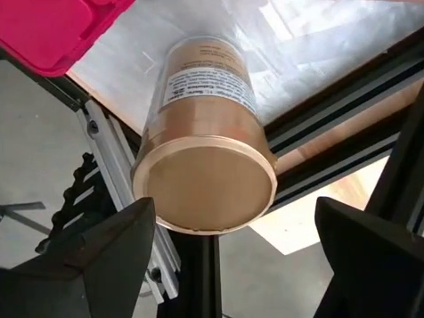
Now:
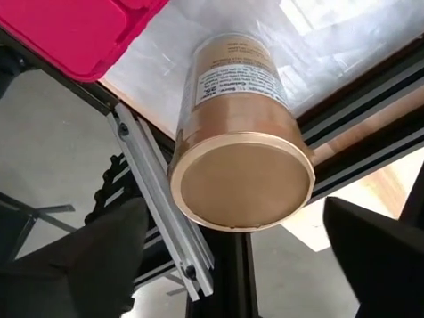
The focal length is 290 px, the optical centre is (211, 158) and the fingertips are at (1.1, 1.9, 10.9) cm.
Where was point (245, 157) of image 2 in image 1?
[209, 160]
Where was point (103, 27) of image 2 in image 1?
[66, 22]
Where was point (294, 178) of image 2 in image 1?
[257, 183]
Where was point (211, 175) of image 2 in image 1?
[175, 176]
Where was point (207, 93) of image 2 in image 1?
[175, 94]
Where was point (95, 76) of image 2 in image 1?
[59, 70]
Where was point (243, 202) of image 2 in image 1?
[208, 205]
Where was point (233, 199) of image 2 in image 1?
[198, 201]
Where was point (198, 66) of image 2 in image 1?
[169, 66]
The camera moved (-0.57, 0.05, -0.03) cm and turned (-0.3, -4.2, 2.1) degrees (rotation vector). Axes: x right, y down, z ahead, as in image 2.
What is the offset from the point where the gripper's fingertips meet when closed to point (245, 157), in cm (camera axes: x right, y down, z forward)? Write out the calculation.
In image 1: (209, 160)
Lens distortion: small
Corrected for the turn = (209, 160) rotated by (0.3, 4.2, -2.1) degrees = (230, 158)
Parallax in x = 230 − 245 = -15 px
Pixels from centre = 230 − 211 = 19 px
Depth = (focal length × move right − pixels from centre × move ahead) ÷ parallax = (290 × (-0.57) − 19 × (-0.03)) ÷ (-15) = (-165.3 − (-0.57)) ÷ (-15) = -164.73 ÷ (-15) = 11.0 cm
Right of the camera = (x − centre x) × depth ÷ focal length = (245 − 211) × 11.0 ÷ 290 = 1.3 cm
Down from the camera = (y − centre y) × depth ÷ focal length = (157 − 158) × 11.0 ÷ 290 = 0.0 cm
Offset = (right, down, depth) − fingertips = (1.3, 0.0, 11.0) − (1.1, 1.9, 10.9) = (0.2, -1.9, 0.1) cm
Between the fingers? maybe
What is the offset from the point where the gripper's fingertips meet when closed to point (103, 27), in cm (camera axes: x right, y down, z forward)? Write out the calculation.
In image 1: (66, 22)
Lens distortion: small, but the parallax is too slight for a reliable depth
Depth ≈ 10.9 cm
Right of the camera = (x − centre x) × depth ÷ focal length = (103 − 211) × 10.9 ÷ 290 = -4.1 cm
Down from the camera = (y − centre y) × depth ÷ focal length = (27 − 158) × 10.9 ÷ 290 = -4.9 cm
Offset = (right, down, depth) − fingertips = (-4.1, -4.9, 10.9) − (1.1, 1.9, 10.9) = (-5.2, -6.8, 0.0) cm
Between the fingers? no
